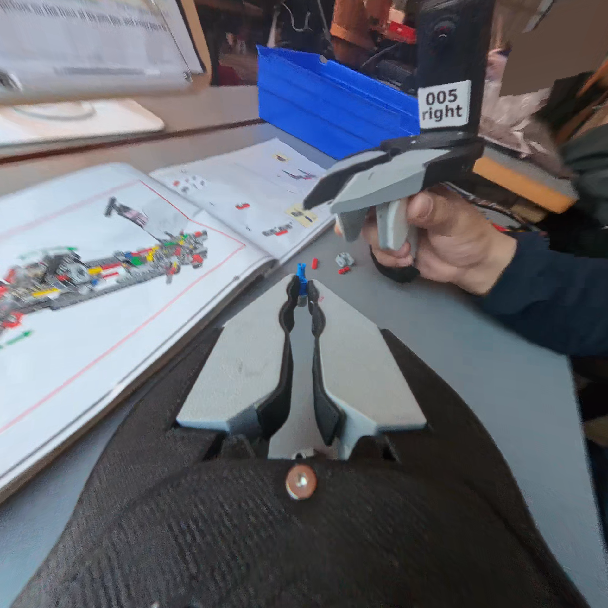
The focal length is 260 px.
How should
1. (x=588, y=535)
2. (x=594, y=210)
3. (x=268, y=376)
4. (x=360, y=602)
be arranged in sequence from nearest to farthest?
(x=360, y=602)
(x=268, y=376)
(x=588, y=535)
(x=594, y=210)

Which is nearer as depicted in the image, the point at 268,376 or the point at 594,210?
the point at 268,376

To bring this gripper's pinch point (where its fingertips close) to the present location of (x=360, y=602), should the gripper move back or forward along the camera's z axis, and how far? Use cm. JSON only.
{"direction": "back", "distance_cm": 11.5}

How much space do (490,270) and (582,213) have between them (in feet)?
3.094

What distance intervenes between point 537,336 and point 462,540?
324 mm

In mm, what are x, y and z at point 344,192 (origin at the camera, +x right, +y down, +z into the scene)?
(22, -63, 143)

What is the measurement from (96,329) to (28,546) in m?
0.103

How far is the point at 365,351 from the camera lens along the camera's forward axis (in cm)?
8.5

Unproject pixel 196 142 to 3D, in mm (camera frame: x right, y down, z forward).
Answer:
(-159, -239, 378)

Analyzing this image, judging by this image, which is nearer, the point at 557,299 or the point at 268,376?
the point at 268,376

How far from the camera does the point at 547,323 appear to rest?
0.858 ft

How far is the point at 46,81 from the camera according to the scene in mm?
218

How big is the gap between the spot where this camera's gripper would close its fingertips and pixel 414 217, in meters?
0.093

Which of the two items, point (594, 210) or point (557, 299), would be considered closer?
point (557, 299)

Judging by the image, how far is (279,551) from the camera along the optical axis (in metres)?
0.042

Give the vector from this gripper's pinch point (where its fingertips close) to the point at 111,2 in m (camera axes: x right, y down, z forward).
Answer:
(-0.195, -0.293, 0.108)

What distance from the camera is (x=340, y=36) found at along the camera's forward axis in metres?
2.574

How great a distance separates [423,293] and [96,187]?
34.4 cm

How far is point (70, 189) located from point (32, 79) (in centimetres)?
8.8

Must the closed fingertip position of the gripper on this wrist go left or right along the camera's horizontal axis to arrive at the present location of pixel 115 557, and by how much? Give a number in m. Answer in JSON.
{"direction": "left", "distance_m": 0.030}

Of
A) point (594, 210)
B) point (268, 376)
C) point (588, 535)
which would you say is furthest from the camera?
point (594, 210)

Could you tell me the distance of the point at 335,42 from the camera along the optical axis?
8.549 feet

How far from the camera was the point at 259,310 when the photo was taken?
4.12 inches

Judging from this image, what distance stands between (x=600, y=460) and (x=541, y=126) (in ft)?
4.061

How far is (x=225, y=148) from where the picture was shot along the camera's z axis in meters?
0.392

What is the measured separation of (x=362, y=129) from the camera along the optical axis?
1.376 feet

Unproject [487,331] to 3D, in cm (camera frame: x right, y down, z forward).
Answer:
(20.3, 3.1, 28.2)
